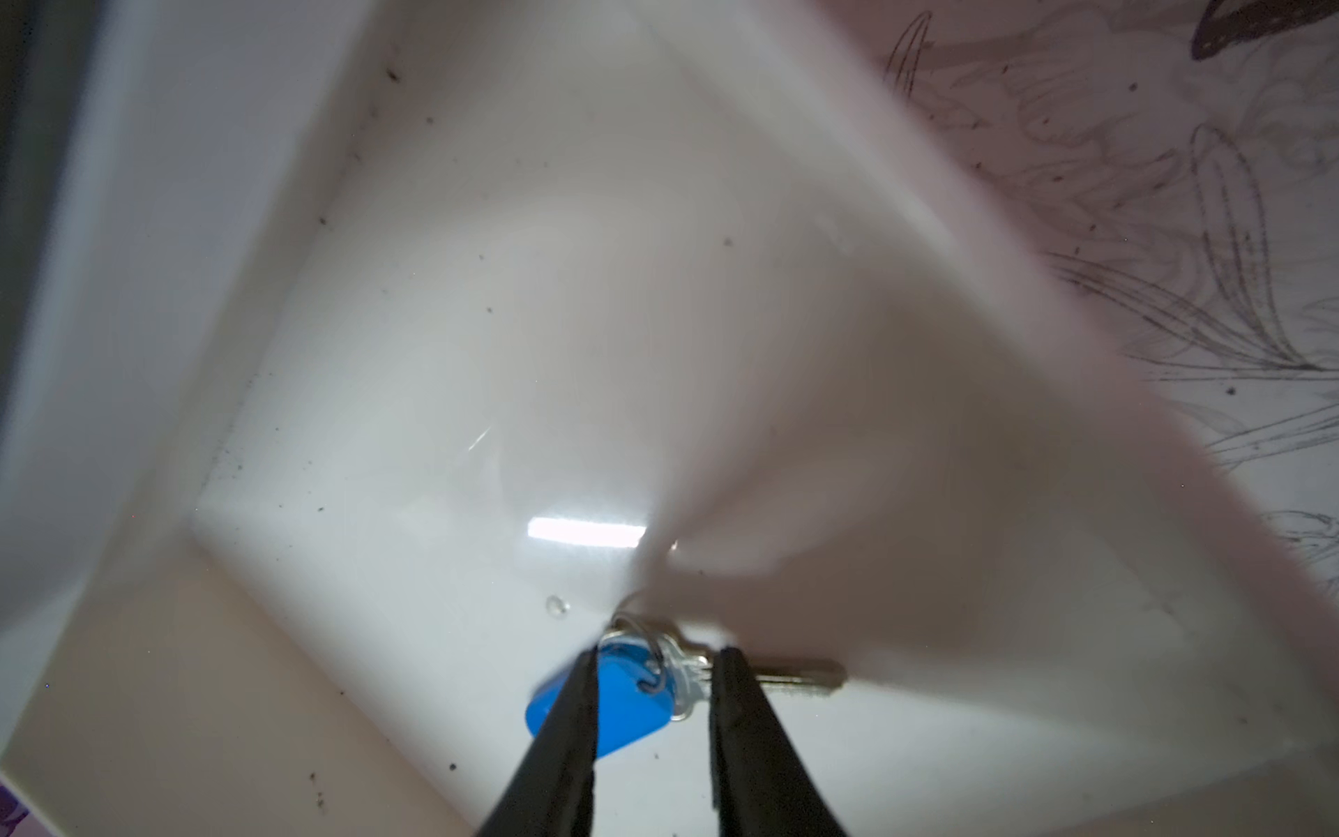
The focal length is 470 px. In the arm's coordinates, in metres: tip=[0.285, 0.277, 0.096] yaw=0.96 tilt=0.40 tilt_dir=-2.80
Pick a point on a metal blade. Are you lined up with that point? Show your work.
Metal blade: pixel (798, 677)
Going straight down, the gripper lands at: (677, 643)
Offset right in the image ≈ 0.025 m
Offset up in the image ≈ -0.003 m
Image right, in the arm's axes = (cos(yaw), sin(yaw)) = (cos(0.96), sin(0.96)) = (0.574, 0.819)
Image up, in the arm's axes = (-sin(yaw), cos(yaw)) = (-0.819, 0.574)
Move = offset right * image right + offset up * image up = 0.025 * (0.574, 0.819) + (-0.003) * (-0.819, 0.574) = (0.017, 0.019) m
New position = tip + move = (0.285, 0.277) + (0.017, 0.019) = (0.302, 0.296) m
Length of the move = sqrt(0.017^2 + 0.019^2) = 0.025 m
Lined up (within 0.02 m)? 0.025 >= 0.02, so no
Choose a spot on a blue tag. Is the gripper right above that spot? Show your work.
Blue tag: pixel (623, 699)
Going straight down, the gripper lands at: (677, 643)
Offset right in the image ≈ -0.012 m
Offset up in the image ≈ -0.014 m
Image right, in the arm's axes = (cos(yaw), sin(yaw)) = (cos(0.96), sin(0.96)) = (0.574, 0.819)
Image up, in the arm's axes = (-sin(yaw), cos(yaw)) = (-0.819, 0.574)
Move = offset right * image right + offset up * image up = -0.012 * (0.574, 0.819) + (-0.014) * (-0.819, 0.574) = (0.005, -0.018) m
New position = tip + move = (0.285, 0.277) + (0.005, -0.018) = (0.290, 0.259) m
Length of the move = sqrt(0.005^2 + (-0.018)^2) = 0.019 m
Lined up (within 0.02 m)? 0.019 < 0.02, so yes
